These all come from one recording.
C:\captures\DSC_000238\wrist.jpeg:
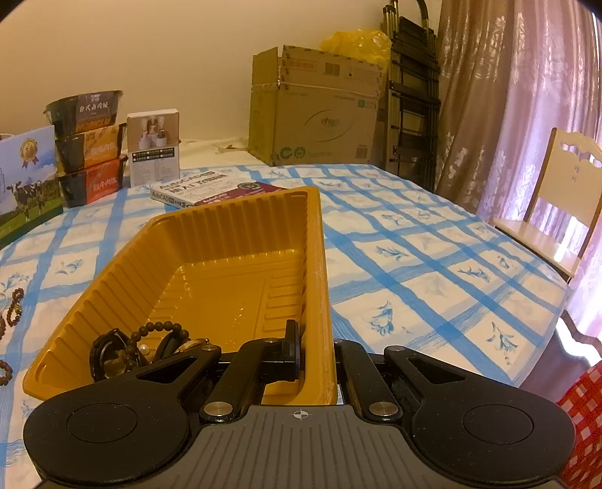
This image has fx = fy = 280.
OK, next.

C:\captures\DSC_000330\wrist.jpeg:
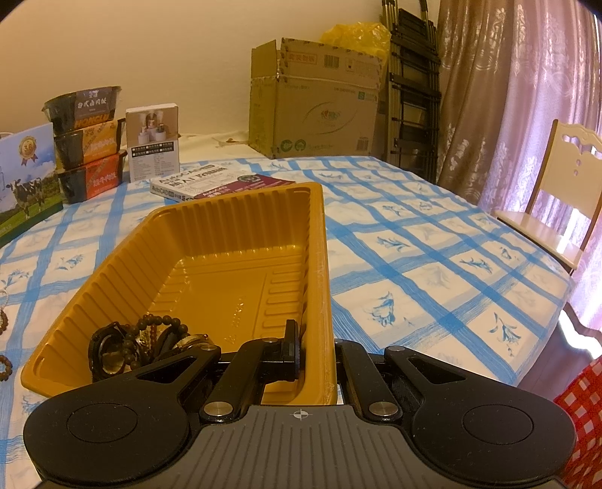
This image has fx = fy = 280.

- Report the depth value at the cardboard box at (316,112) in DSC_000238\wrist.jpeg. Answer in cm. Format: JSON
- {"value_cm": 80.7}
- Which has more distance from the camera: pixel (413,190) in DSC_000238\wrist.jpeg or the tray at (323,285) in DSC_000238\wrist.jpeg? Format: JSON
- {"value": "pixel (413,190) in DSC_000238\\wrist.jpeg"}
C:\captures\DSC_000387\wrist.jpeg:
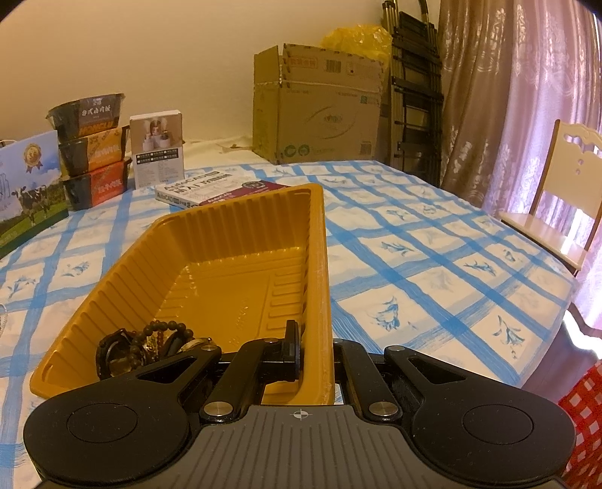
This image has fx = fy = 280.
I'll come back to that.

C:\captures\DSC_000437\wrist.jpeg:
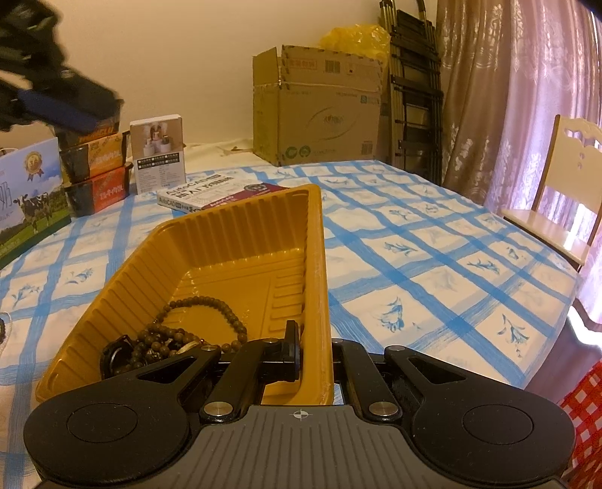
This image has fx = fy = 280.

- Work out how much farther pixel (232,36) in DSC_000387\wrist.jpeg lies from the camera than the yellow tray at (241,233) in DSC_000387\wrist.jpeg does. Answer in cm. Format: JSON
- {"value_cm": 62.5}
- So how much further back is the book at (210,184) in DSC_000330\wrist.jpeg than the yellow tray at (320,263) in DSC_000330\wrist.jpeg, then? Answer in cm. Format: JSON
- {"value_cm": 37.2}
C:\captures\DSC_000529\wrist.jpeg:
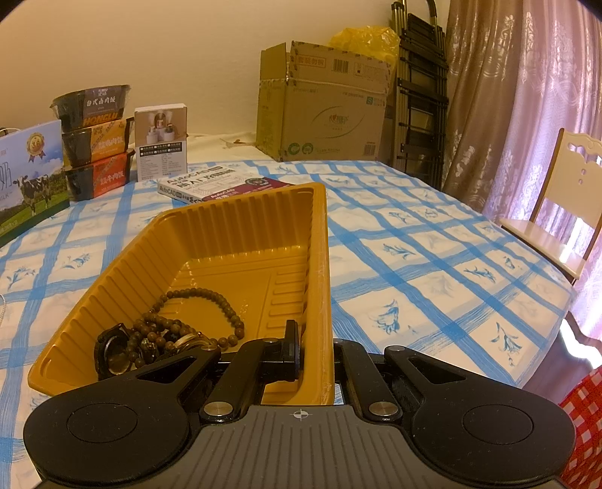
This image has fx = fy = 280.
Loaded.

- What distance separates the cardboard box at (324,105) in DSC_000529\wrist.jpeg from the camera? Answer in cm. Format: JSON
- {"value_cm": 79.0}
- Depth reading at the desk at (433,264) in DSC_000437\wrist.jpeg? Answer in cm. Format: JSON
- {"value_cm": 38.3}
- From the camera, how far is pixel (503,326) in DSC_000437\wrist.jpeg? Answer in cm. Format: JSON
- {"value_cm": 26.7}
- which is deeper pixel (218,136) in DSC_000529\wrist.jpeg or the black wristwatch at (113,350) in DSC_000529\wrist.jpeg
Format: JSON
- {"value": "pixel (218,136) in DSC_000529\\wrist.jpeg"}
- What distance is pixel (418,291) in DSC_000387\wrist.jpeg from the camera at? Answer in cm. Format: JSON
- {"value_cm": 32.5}
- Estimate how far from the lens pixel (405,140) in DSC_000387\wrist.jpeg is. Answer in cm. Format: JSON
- {"value_cm": 143.3}
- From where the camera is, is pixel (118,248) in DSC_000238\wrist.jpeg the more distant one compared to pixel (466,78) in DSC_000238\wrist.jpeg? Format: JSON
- {"value": false}
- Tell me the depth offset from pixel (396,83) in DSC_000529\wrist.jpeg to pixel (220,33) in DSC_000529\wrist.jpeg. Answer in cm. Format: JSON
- {"value_cm": -30.4}
